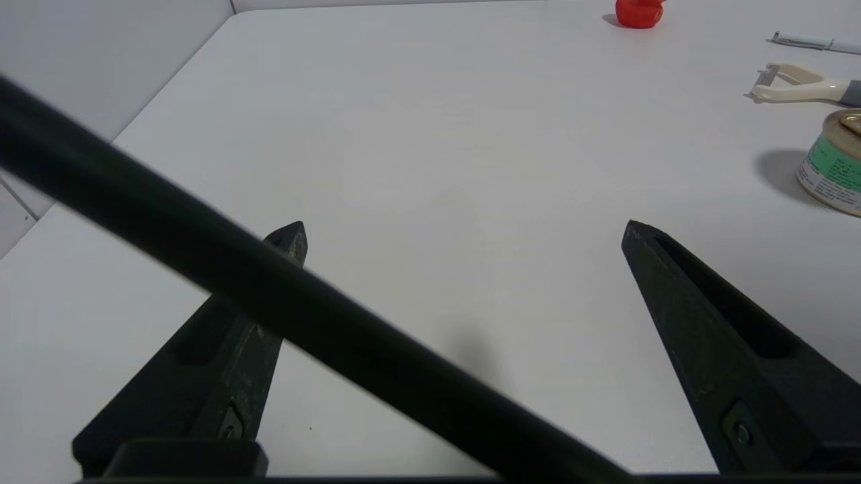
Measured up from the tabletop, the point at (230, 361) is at 112mm.
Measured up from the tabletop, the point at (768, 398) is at 107mm.
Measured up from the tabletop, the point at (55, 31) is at 77mm.
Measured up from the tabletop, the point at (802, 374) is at 108mm.
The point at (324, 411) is 0mm above the tabletop.
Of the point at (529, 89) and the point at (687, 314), the point at (529, 89) is lower.
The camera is 178mm above the tabletop.
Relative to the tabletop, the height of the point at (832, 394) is 109mm.
